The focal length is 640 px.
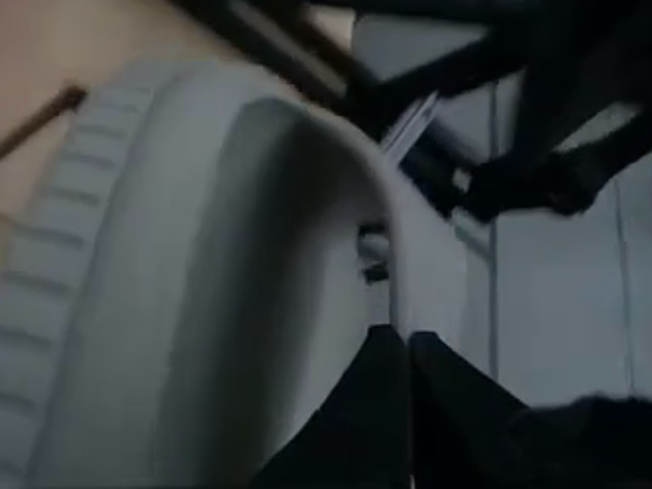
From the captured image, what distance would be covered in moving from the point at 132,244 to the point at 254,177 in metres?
0.031

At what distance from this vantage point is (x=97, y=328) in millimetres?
97

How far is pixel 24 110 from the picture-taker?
39.7 cm

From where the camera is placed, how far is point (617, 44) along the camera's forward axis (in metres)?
0.202

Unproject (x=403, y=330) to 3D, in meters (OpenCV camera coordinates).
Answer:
(0.014, 0.016, 0.117)

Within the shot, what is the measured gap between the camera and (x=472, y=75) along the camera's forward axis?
1.804ft

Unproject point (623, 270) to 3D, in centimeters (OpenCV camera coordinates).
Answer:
(178.9, 15.5, 374.8)

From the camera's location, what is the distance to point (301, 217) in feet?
0.452

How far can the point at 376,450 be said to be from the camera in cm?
6.4

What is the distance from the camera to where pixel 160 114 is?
0.360ft

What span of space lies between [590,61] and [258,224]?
0.138m

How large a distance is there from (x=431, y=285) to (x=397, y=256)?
1.1 cm

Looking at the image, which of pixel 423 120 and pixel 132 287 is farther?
pixel 423 120

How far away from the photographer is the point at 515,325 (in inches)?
103.22

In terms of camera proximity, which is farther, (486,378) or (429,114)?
(429,114)

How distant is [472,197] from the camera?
78.4 cm

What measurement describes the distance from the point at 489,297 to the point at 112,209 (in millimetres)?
2498

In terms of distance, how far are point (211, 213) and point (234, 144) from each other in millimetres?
14

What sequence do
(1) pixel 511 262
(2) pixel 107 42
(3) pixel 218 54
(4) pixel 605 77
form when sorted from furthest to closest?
1. (1) pixel 511 262
2. (3) pixel 218 54
3. (2) pixel 107 42
4. (4) pixel 605 77

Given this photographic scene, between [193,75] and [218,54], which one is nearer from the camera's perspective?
[193,75]

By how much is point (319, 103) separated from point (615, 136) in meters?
0.338

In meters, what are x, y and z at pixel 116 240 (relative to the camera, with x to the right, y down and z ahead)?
(-0.033, -0.001, 0.101)

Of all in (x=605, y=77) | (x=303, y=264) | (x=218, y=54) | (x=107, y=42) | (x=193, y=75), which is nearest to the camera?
(x=193, y=75)
